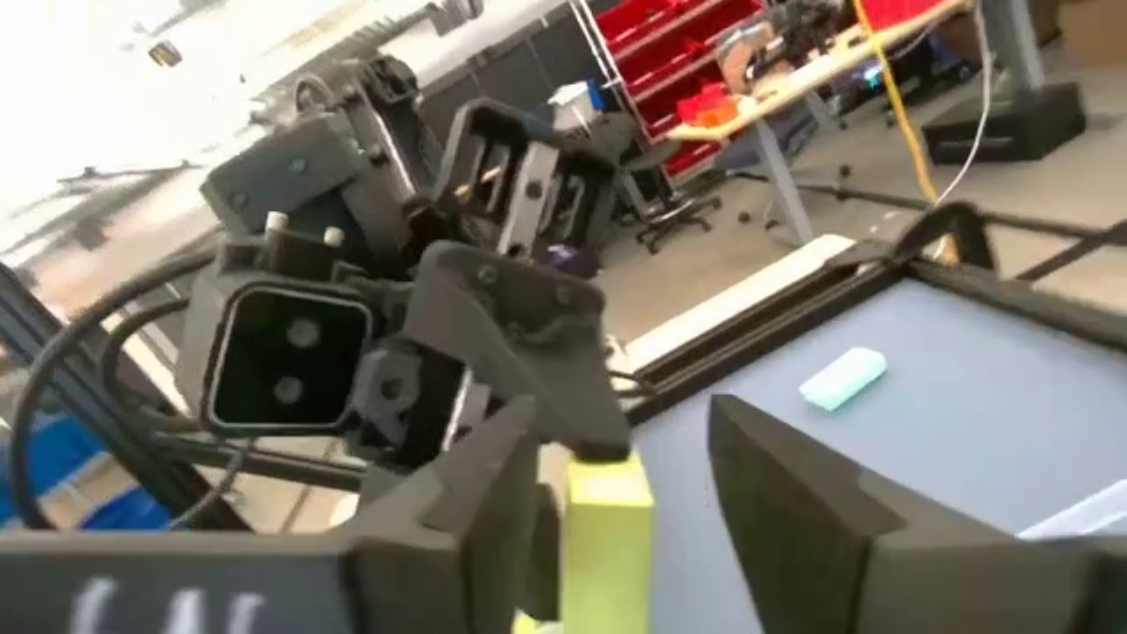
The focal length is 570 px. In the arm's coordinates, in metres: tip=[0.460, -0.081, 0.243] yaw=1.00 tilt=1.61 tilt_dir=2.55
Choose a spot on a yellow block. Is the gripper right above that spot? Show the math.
Yellow block: pixel (608, 516)
Where the gripper would land: (633, 438)
Gap right in the image: about -0.009 m
Gap up in the image: about -0.014 m
Image right, in the arm's axes = (cos(yaw), sin(yaw)) = (cos(1.00), sin(1.00)) = (0.540, 0.841)
Image up, in the arm's axes = (-sin(yaw), cos(yaw)) = (-0.841, 0.540)
Move = gap right * image right + gap up * image up = -0.009 * (0.540, 0.841) + (-0.014) * (-0.841, 0.540) = (0.007, -0.015) m
New position = tip + move = (0.460, -0.081) + (0.007, -0.015) = (0.467, -0.096) m
Length of the move = sqrt(0.007^2 + (-0.015)^2) = 0.017 m
Lined up (within 0.02 m)? 0.017 < 0.02, so yes
